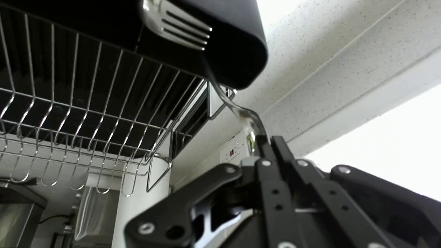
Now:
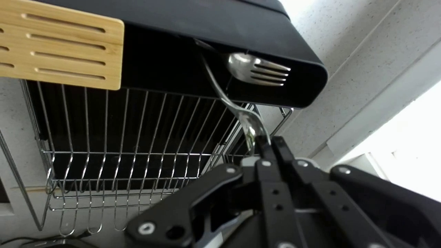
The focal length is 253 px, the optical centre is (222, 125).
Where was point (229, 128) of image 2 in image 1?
[180, 102]
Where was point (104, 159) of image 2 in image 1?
[32, 104]
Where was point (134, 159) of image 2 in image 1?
[68, 112]
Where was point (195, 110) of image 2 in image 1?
[138, 71]
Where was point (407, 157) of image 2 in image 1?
hidden
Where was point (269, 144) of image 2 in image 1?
on the gripper
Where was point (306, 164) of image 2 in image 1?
on the gripper
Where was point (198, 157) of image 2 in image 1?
[145, 127]
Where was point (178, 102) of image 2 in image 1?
[118, 57]
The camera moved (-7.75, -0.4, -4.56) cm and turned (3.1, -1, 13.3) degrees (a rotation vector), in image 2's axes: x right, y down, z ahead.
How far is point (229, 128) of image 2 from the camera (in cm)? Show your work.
Match in image 1: (180, 102)
Lens distortion: small
Without the rotation = (180, 102) rotated by (-3.1, 1, -13.3) degrees = (182, 125)
Shift in x = 182 - 229 = -47 px
Pixels from centre = 182 - 222 = -40 px
Depth = (focal length × move right - pixels from centre × move ahead) / shift = (253 × (-7.75) - (-40) × (-4.56)) / (-47) = (-1960.75 - 182.4) / (-47) = -2143.15 / (-47) = 45.6 cm
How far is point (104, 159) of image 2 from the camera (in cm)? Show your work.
Match in image 1: (32, 104)
Lens distortion: small
Without the rotation = (32, 104) rotated by (-3.1, 1, -13.3) degrees = (40, 161)
Shift in x = 40 - 104 = -64 px
Pixels from centre = 40 - 222 = -182 px
Depth = (focal length × move right - pixels from centre × move ahead) / shift = (253 × (-7.75) - (-182) × (-4.56)) / (-64) = (-1960.75 - 829.92) / (-64) = -2790.67 / (-64) = 43.6 cm
